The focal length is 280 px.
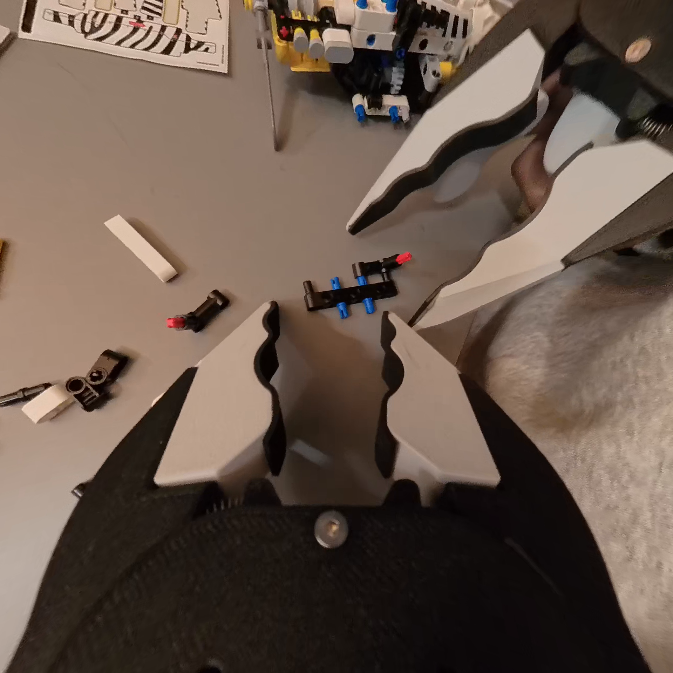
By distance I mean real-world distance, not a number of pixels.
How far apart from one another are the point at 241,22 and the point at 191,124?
9.3 cm

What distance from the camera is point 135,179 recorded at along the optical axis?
0.150m

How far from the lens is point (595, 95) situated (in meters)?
0.110

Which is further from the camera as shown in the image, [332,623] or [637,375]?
[637,375]

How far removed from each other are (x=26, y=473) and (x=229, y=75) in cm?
23.6

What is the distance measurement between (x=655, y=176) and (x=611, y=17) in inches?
2.21

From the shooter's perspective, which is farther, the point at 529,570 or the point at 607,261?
the point at 607,261

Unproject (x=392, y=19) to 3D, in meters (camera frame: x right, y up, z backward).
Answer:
(0.030, 0.169, -0.151)

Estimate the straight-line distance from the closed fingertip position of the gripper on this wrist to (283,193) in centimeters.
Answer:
8.0

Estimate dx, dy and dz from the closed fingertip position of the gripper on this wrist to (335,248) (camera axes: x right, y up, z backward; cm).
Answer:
(-0.1, 3.9, -1.8)

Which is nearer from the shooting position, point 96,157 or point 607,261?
point 96,157

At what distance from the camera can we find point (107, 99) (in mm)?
155

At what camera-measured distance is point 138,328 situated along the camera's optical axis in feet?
0.442

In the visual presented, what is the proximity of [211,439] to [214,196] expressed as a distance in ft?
0.465

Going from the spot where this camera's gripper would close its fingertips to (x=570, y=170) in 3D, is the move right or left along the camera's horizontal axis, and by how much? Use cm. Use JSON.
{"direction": "right", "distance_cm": 8.5}

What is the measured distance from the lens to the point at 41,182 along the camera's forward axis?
138mm

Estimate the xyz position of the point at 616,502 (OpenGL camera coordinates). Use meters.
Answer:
(0.103, -0.061, -0.104)

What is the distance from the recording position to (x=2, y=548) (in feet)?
0.349

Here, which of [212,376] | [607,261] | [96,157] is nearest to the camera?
[212,376]

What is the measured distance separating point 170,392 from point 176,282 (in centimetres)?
8.1

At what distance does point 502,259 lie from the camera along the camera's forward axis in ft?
0.372

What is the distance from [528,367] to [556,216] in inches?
3.48

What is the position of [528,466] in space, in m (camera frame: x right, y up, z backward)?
(0.044, -0.030, -0.065)

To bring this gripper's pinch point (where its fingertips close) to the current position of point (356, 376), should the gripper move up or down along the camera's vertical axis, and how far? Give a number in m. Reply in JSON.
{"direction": "down", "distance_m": 0.037}

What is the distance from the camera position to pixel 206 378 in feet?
0.289

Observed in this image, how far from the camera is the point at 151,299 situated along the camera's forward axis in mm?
139

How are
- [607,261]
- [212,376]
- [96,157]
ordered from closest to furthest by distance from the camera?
1. [212,376]
2. [96,157]
3. [607,261]
